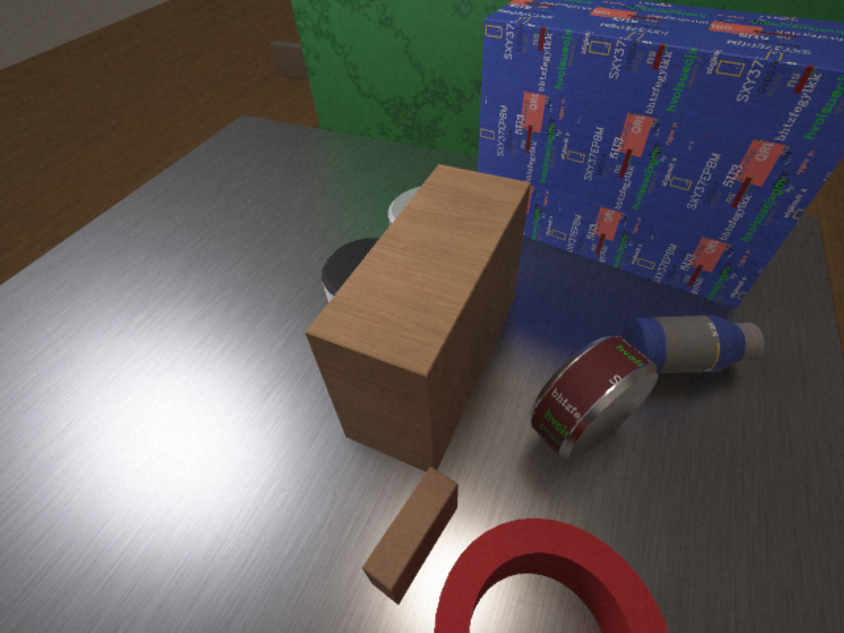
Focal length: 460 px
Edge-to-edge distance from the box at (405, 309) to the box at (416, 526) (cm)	1 centimeter
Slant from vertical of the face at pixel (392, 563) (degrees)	90°
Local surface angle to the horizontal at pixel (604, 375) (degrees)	12°
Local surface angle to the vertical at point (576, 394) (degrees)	51°
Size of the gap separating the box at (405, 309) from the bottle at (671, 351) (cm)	9 centimeters
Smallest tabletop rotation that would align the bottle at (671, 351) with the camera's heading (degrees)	87°
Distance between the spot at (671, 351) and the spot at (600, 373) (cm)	10 centimeters
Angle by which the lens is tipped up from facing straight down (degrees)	41°
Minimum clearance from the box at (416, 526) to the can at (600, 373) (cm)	6 centimeters
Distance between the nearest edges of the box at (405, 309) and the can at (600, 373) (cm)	5 centimeters
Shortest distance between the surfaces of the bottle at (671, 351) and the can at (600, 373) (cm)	2 centimeters
